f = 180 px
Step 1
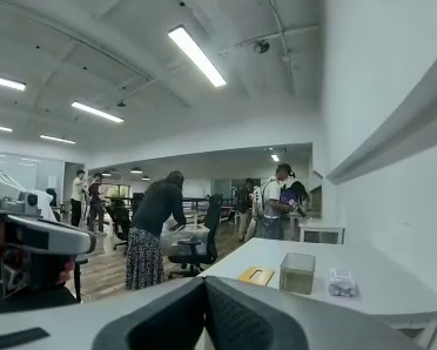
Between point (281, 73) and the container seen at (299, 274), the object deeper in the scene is point (281, 73).
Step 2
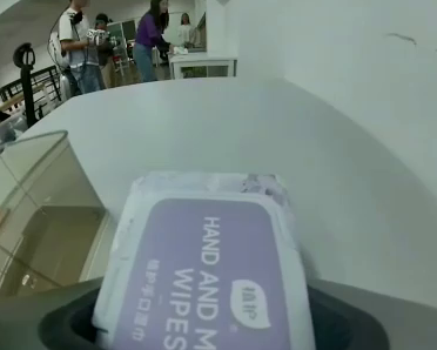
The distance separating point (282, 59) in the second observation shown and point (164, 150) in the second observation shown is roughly 3 ft.
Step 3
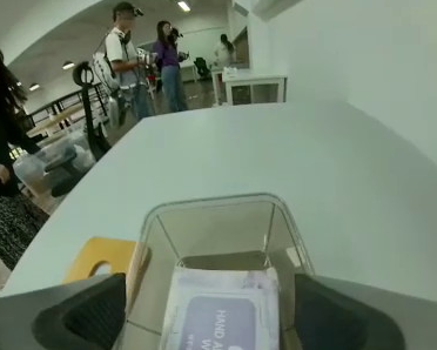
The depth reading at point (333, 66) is 3 ft.
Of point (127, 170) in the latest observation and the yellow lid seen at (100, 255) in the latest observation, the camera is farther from point (127, 170) in the latest observation.
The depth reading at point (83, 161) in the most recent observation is 4 ft.
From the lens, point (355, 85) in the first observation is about 3 ft away.
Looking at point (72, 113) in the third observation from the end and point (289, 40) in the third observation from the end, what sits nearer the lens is point (289, 40) in the third observation from the end.
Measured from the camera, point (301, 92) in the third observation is 4 ft away.
